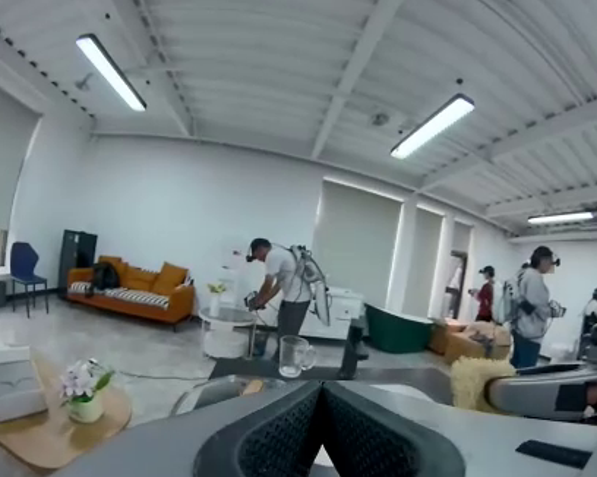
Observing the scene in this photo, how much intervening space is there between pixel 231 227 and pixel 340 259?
66.70 inches

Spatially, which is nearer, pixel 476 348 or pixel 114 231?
pixel 476 348

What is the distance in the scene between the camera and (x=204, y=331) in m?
1.908

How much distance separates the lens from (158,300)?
2.392 meters

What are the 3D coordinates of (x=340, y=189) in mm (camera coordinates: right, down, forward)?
(661, -799, 3549)

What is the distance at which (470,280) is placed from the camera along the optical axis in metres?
3.735

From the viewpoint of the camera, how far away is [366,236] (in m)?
3.542

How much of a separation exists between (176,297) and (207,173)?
1.825 m

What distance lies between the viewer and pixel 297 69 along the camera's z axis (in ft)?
6.289

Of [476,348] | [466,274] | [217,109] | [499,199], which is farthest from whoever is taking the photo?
[466,274]

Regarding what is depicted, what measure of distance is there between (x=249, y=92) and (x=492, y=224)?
5.204m

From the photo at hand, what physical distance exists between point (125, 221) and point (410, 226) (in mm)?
4588

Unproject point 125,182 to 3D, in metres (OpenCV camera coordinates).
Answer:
(-2.649, -0.931, 3.001)

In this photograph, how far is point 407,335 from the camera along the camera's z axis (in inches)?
109.91

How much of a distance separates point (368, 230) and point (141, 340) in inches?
135.54

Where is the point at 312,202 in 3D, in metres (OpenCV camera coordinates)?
(0.208, -0.550, 3.399)

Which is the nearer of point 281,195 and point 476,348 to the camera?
point 476,348

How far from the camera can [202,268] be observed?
3.037 metres

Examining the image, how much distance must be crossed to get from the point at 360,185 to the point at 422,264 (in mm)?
1799

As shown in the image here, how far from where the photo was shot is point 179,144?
3.199m

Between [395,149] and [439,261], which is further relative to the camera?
[439,261]

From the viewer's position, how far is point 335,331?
107.13 inches

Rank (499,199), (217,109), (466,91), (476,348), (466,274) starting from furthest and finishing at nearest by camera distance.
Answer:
(466,274)
(499,199)
(217,109)
(476,348)
(466,91)
